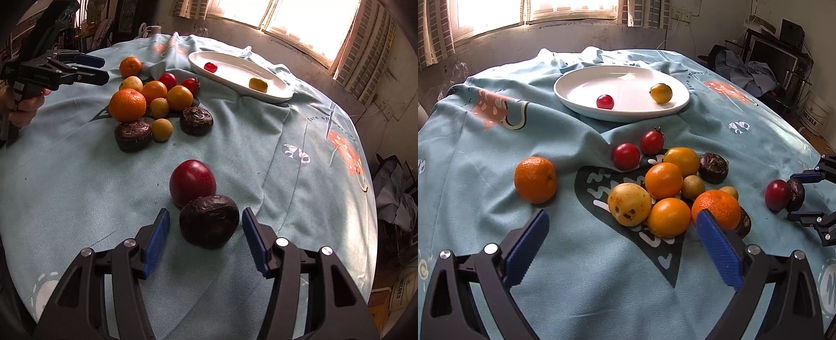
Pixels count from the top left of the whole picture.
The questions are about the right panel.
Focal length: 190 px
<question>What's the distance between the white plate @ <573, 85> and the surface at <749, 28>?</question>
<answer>1520 millimeters</answer>
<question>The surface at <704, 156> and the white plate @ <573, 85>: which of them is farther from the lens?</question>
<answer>the white plate @ <573, 85></answer>
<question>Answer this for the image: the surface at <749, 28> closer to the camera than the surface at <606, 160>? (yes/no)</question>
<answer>no</answer>
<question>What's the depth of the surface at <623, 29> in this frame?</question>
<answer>927 millimeters</answer>
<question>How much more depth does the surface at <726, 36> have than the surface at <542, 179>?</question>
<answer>934 millimeters</answer>
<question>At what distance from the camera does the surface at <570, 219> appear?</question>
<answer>166 millimeters</answer>
